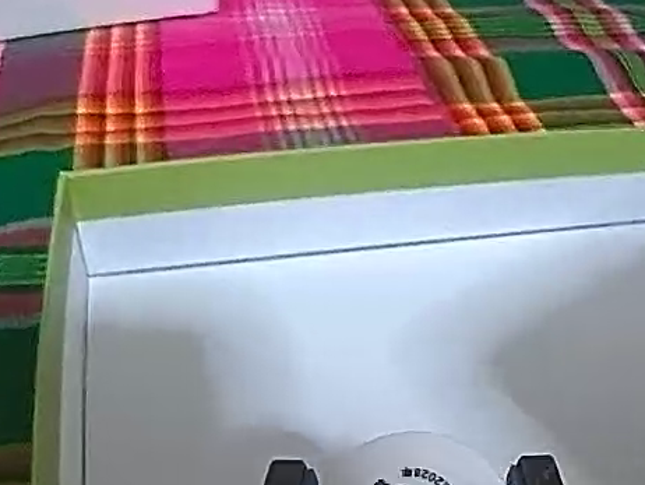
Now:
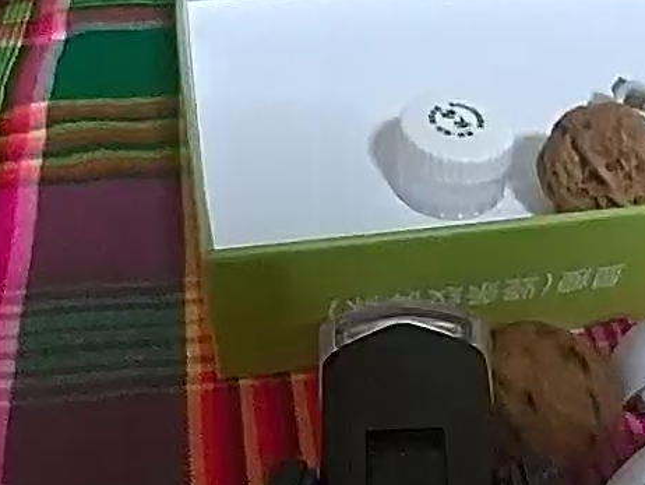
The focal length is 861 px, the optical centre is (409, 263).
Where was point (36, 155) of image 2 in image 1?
out of view
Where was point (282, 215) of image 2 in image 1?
out of view
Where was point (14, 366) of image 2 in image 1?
out of view
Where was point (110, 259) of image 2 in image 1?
out of view
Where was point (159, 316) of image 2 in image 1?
out of view
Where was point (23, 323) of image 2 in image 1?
out of view
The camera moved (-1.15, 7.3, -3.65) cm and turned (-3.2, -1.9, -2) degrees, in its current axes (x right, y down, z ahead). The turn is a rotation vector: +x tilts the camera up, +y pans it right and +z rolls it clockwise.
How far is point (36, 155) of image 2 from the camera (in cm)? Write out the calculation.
In image 1: out of view, so can't triangulate
Estimated depth ≈ 20.6 cm
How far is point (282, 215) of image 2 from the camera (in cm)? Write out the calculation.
In image 1: out of view, so can't triangulate
Estimated depth ≈ 19.6 cm
